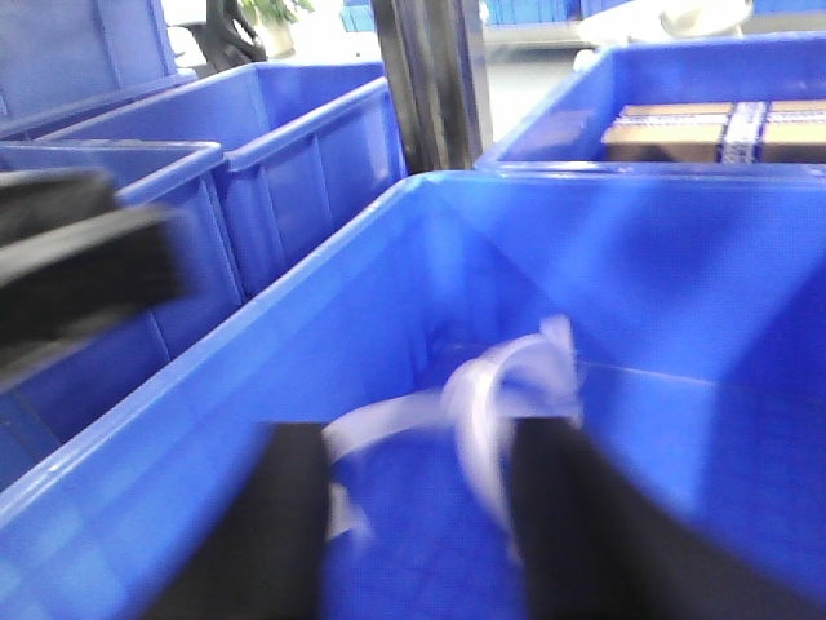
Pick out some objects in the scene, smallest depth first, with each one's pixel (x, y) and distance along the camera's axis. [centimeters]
- blue plastic bin: [695, 306]; 44.6 cm
- blue plastic bin: [62, 398]; 49.2 cm
- brown cardboard box: [793, 131]; 67.6 cm
- blue plastic bin: [564, 131]; 68.3 cm
- blue plastic bin: [306, 149]; 70.0 cm
- blue plastic bin: [75, 61]; 94.8 cm

